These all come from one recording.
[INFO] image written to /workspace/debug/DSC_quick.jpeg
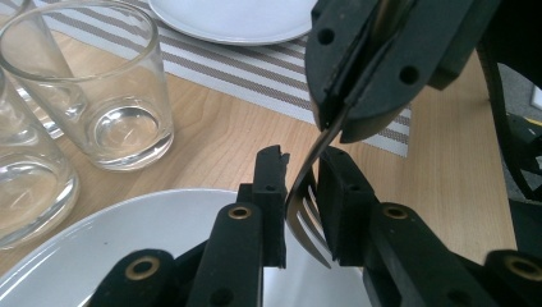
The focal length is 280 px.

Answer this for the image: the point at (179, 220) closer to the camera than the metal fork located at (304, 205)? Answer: no
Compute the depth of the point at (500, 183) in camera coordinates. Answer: approx. 0.223 metres
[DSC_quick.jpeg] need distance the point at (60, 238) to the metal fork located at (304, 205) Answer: approx. 0.128 metres
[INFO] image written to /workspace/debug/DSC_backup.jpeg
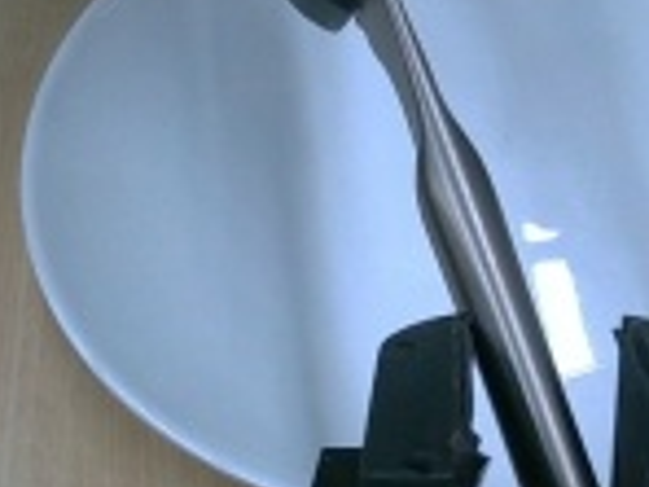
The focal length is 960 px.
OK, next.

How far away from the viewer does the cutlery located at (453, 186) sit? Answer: approx. 0.107 metres
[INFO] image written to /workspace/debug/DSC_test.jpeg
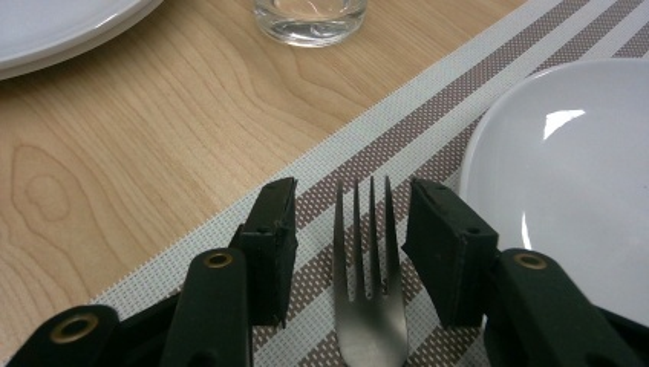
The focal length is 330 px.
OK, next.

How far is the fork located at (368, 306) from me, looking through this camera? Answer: approx. 0.112 metres
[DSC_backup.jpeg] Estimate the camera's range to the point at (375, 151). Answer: approx. 0.239 metres
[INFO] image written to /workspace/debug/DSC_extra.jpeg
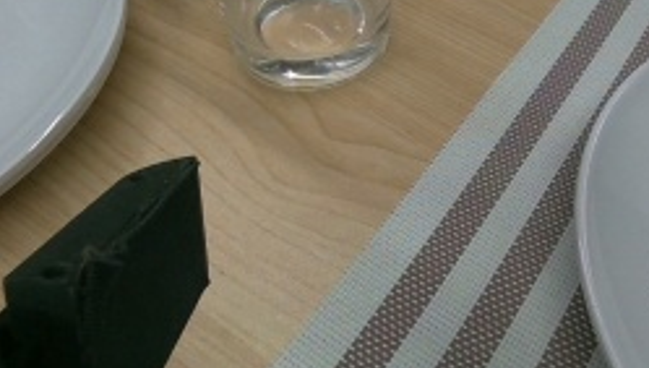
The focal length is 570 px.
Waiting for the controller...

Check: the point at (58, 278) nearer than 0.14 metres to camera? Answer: yes
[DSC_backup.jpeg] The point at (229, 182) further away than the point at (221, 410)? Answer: yes
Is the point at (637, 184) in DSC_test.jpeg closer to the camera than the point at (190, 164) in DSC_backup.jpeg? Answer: yes
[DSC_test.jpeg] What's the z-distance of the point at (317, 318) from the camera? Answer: approx. 0.111 metres
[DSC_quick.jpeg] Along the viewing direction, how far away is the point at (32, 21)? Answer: approx. 0.151 metres
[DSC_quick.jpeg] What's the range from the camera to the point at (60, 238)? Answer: approx. 0.139 metres
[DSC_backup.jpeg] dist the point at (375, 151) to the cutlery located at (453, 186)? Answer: approx. 0.133 metres
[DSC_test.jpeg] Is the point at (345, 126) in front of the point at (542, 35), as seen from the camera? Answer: yes
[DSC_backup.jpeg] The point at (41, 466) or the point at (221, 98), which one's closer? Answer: the point at (41, 466)
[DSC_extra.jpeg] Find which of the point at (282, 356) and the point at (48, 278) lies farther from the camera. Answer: the point at (282, 356)
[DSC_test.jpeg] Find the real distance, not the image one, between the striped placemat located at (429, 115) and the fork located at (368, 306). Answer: approx. 0.094 metres
